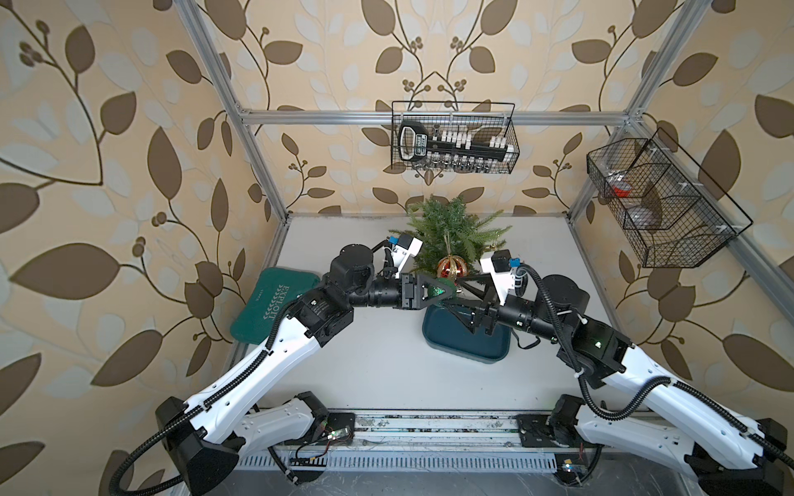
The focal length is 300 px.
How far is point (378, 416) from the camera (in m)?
0.784
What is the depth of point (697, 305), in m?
0.736
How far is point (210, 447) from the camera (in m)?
0.384
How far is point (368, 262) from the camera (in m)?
0.495
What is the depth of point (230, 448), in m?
0.444
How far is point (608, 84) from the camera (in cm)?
87.6
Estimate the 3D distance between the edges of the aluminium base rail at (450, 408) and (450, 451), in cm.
9.3
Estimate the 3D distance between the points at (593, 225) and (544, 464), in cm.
84.5
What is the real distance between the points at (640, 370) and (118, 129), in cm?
99.2
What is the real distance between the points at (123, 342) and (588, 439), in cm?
94.2
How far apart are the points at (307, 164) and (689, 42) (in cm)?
113.8
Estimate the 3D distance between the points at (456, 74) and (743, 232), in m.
0.741
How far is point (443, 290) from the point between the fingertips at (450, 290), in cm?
3.8
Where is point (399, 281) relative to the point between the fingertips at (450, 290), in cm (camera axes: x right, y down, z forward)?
-10.1, -2.2, -4.0
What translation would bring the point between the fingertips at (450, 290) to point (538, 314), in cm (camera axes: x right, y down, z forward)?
12.7, 2.2, -11.3
